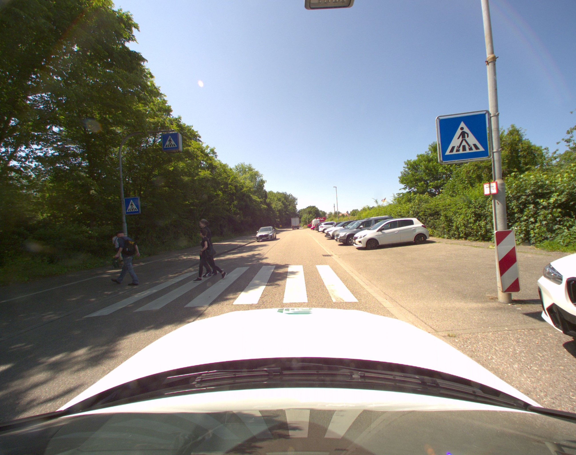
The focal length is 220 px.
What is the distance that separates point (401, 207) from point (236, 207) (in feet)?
107

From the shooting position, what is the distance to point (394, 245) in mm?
11760

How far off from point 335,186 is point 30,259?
39662 millimetres

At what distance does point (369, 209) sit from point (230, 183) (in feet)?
76.3

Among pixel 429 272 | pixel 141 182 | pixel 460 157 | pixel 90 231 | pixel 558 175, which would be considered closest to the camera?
pixel 460 157

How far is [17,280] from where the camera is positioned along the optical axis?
722cm

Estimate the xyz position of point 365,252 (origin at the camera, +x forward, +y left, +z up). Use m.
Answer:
(10.36, -3.54, -1.26)

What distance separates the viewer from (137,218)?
13157mm

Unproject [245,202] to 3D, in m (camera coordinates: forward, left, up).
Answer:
(37.87, 8.22, 4.04)

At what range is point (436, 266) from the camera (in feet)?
20.7

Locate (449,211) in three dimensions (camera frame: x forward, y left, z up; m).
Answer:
(12.17, -8.88, 0.83)

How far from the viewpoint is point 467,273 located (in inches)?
213

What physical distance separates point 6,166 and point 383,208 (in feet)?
80.6

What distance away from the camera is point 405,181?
25.3 m

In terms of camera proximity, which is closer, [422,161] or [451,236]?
[422,161]

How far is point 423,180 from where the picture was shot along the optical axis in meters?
23.6

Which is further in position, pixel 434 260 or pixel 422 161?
pixel 434 260

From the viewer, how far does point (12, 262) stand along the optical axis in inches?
326

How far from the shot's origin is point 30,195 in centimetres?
836

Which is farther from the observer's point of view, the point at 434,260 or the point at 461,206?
the point at 461,206

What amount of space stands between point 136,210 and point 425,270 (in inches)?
463

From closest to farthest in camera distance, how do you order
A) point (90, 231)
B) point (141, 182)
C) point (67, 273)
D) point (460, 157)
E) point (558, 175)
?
1. point (460, 157)
2. point (558, 175)
3. point (67, 273)
4. point (90, 231)
5. point (141, 182)

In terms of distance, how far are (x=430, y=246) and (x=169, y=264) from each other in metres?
12.3
